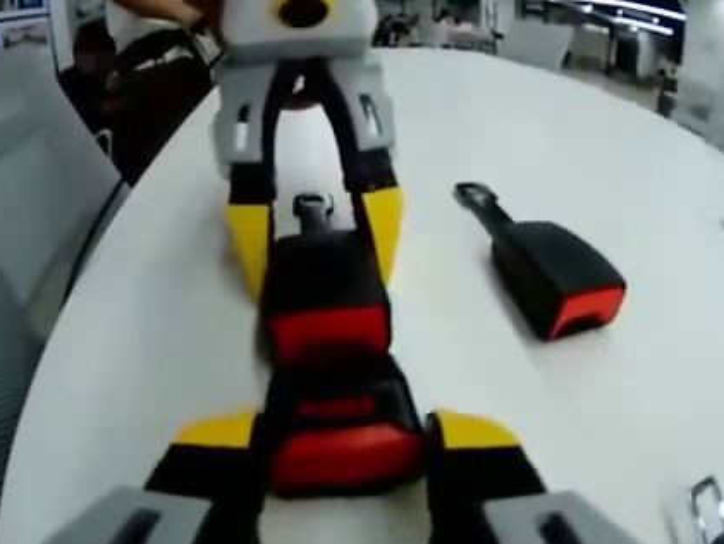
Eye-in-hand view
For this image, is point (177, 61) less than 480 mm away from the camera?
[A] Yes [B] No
[B]

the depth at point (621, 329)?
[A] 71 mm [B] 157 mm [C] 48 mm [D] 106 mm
[B]

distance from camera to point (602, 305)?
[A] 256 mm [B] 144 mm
[B]

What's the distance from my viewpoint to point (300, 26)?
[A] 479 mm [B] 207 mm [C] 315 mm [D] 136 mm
[D]

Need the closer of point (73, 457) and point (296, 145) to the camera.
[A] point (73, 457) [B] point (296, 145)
[A]

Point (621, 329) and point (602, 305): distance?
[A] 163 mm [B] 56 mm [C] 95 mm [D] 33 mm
[D]

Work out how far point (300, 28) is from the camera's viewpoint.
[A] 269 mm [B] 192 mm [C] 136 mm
[C]

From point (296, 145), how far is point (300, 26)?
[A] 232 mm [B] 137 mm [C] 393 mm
[A]

